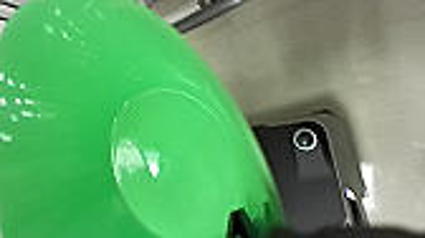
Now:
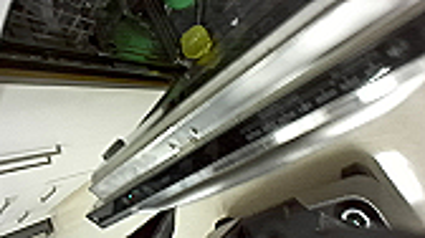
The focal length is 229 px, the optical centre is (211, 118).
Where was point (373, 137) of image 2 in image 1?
[354, 92]
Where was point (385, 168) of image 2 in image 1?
[354, 122]
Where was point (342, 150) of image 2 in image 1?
[322, 98]
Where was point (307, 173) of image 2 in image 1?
[282, 113]
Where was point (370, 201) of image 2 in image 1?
[328, 124]
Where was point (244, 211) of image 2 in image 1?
hidden
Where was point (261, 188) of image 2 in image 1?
hidden
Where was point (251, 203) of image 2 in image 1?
hidden
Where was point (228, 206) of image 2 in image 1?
hidden
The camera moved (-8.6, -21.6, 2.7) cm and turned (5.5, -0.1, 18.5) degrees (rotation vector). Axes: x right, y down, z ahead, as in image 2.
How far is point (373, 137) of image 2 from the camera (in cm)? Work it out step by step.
Match in image 1: (354, 92)
Lens distortion: small
With the camera's turn undone = (354, 92) rotated by (-5.5, 0.1, -18.5) degrees = (340, 70)
Disparity in y = 70 − 137 = -67 px
Pixels from centre = 70 − 118 = -48 px
Depth = (focal length × move down − pixels from centre × move ahead) ÷ disparity = (229 × (-21.6) − (-48) × 2.7) ÷ (-67) = (-4946.4 − (-129.6)) ÷ (-67) = -4816.8 ÷ (-67) = 71.9 cm
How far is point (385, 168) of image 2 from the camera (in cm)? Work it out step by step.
Match in image 1: (354, 122)
Lens distortion: small
With the camera's turn undone = (354, 122) rotated by (-5.5, 0.1, -18.5) degrees = (351, 98)
Disparity in y = 98 − 168 = -70 px
Pixels from centre = 98 − 118 = -20 px
Depth = (focal length × move down − pixels from centre × move ahead) ÷ disparity = (229 × (-21.6) − (-20) × 2.7) ÷ (-70) = (-4946.4 − (-54)) ÷ (-70) = -4892.4 ÷ (-70) = 69.9 cm
